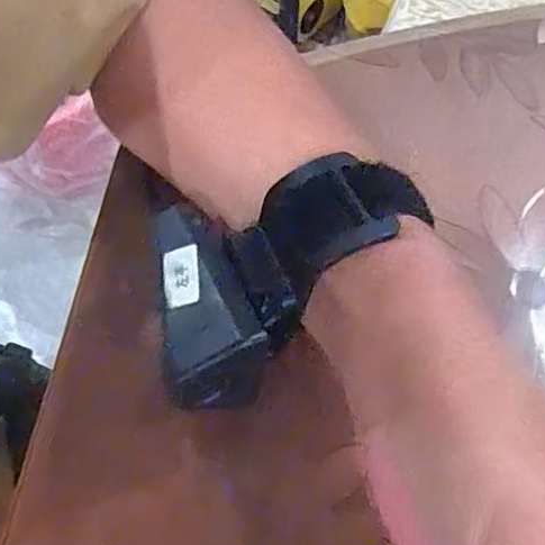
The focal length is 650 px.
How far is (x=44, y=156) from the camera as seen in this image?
0.952 m

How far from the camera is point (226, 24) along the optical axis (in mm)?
257

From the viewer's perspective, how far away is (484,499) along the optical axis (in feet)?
0.499

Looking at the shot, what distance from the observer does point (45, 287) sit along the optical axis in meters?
1.151

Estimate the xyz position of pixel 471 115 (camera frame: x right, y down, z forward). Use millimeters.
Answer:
(99, -79, 317)

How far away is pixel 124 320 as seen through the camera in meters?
0.264

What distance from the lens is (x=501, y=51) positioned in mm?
335

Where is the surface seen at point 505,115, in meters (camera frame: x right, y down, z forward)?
(0.116, -0.079, 0.318)

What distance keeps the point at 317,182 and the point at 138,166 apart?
0.102 metres

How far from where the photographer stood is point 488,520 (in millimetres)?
152

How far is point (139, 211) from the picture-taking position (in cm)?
26.9

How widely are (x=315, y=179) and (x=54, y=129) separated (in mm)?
829

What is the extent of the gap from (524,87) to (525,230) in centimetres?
8.3

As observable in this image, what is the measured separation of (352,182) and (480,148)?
12.6 cm

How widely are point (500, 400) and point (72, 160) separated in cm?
89.4

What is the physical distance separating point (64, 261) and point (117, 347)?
0.946 metres

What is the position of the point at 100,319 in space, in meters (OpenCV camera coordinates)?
(-0.068, 0.017, 0.266)

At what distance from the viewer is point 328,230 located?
20.5cm
